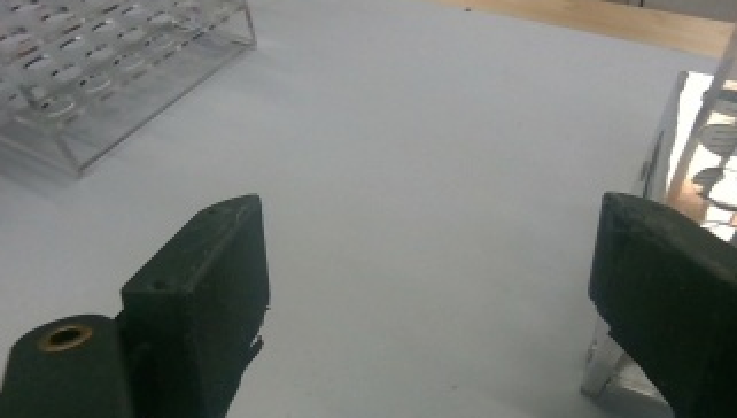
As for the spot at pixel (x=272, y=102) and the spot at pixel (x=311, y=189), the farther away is the spot at pixel (x=272, y=102).
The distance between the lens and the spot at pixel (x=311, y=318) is 204 mm.
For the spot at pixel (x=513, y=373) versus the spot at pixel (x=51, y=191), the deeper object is the spot at pixel (x=51, y=191).
